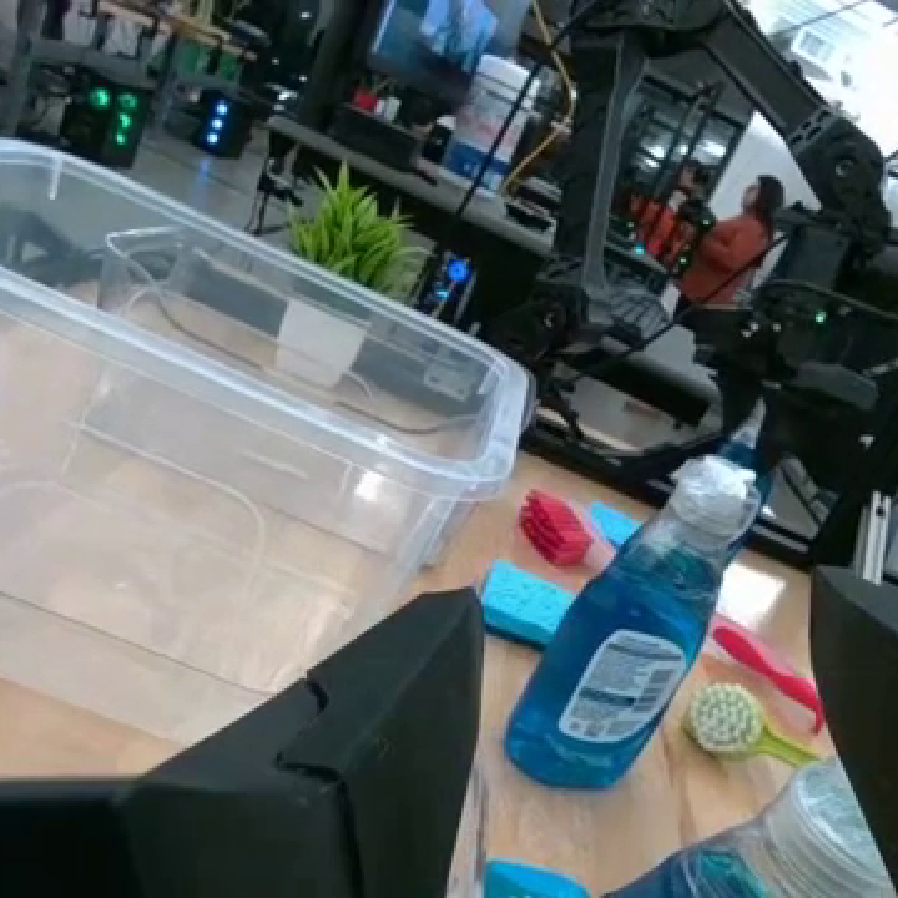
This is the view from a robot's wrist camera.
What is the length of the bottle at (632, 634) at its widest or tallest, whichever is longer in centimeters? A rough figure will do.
17 centimetres
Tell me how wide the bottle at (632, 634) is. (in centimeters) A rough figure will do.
6 centimetres
